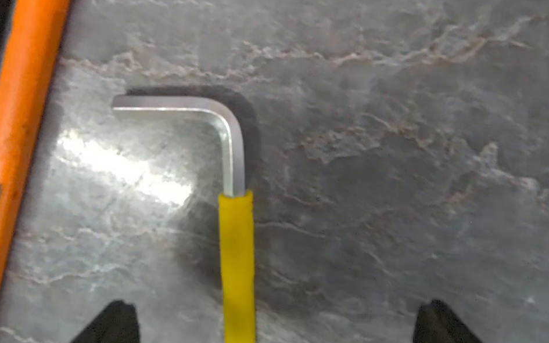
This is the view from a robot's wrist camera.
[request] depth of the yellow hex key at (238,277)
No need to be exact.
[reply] 12 centimeters
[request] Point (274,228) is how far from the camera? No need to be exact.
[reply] 12 centimeters
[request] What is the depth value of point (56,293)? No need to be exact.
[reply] 13 centimeters
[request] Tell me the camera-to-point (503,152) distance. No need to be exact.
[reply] 11 centimeters
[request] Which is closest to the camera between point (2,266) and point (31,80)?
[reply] point (31,80)
